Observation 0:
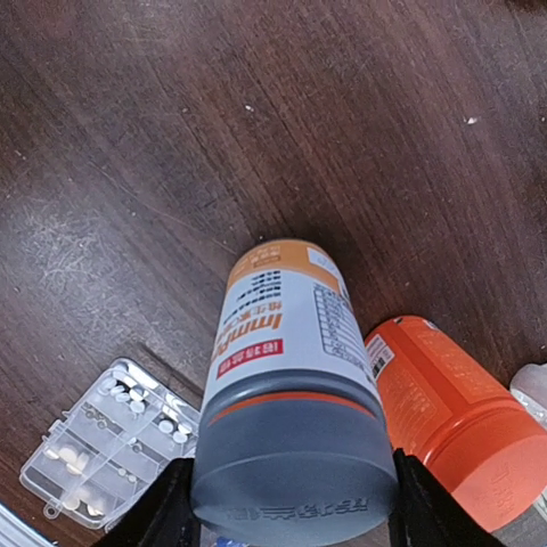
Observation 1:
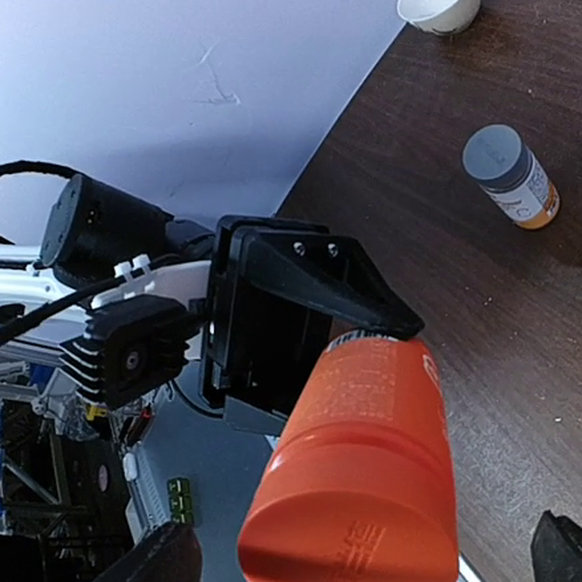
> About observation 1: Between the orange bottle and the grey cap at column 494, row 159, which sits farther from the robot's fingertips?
grey cap
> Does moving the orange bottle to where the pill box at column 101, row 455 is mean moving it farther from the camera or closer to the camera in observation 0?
farther
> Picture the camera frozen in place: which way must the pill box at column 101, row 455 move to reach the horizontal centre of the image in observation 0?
right
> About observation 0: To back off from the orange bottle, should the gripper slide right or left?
left
